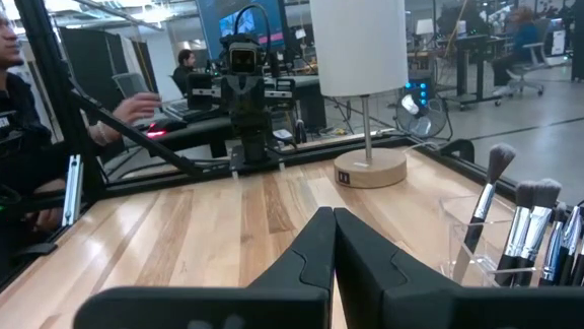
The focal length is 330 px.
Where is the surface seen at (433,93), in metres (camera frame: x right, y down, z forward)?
(1.979, -0.984, 4.535)

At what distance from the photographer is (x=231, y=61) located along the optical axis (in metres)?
0.57

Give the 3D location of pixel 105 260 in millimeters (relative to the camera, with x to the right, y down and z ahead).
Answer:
(-271, 140, 485)

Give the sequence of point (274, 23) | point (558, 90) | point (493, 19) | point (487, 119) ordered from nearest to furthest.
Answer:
point (274, 23)
point (487, 119)
point (493, 19)
point (558, 90)

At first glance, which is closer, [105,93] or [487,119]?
[105,93]

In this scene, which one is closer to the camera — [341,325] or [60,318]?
[341,325]

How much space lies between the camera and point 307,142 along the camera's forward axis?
86.5 cm

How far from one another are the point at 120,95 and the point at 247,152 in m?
3.32

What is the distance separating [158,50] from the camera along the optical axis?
4331 millimetres

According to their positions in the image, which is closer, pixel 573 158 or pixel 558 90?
pixel 573 158

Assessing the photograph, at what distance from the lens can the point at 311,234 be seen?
0.275ft

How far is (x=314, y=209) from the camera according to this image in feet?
1.79

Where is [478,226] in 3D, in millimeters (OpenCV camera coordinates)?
(189, 63, 327)

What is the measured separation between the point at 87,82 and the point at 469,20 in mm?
4621

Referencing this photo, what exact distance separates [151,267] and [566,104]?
5.25 metres

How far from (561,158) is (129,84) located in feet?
12.75

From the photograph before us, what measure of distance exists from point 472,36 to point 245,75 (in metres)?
4.83

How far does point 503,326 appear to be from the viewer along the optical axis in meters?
0.04

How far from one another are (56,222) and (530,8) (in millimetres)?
5507

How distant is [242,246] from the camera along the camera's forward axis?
0.47 m

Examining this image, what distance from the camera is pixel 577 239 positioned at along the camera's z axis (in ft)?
0.73

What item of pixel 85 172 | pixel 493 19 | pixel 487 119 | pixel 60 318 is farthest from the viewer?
pixel 493 19

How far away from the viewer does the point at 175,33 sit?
14.108 feet
